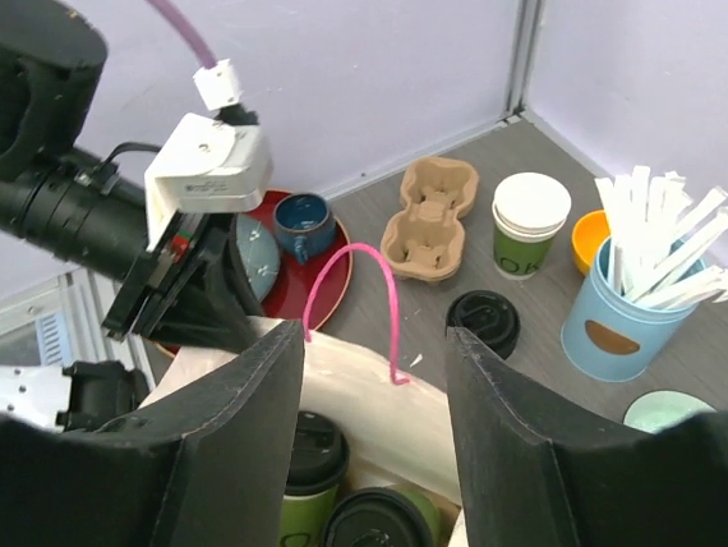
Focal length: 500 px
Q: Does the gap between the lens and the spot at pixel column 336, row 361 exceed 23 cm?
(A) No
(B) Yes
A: (B) Yes
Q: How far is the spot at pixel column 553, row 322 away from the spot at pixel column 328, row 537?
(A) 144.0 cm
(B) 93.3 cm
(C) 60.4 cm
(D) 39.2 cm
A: (D) 39.2 cm
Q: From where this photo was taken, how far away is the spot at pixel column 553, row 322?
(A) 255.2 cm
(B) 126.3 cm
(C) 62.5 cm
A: (C) 62.5 cm
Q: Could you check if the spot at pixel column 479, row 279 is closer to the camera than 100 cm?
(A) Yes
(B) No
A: (A) Yes
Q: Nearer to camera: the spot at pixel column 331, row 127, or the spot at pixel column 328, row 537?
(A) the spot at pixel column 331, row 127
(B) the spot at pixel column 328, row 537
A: (B) the spot at pixel column 328, row 537
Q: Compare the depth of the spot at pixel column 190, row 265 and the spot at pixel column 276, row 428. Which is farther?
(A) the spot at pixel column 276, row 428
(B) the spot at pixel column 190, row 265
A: (B) the spot at pixel column 190, row 265
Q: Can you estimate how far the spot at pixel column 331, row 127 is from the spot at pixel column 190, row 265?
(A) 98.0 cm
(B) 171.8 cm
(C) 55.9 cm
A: (C) 55.9 cm
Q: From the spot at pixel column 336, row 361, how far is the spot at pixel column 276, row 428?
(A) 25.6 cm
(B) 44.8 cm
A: (A) 25.6 cm
